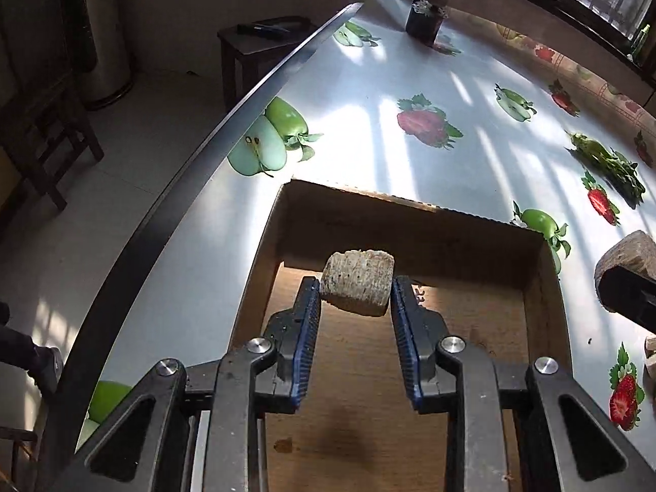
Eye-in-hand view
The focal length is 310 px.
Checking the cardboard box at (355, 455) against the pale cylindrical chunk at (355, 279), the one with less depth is the pale cylindrical chunk.
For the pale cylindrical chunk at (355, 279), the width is 0.026 m.
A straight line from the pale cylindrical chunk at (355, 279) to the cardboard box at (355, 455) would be 0.117 m long.
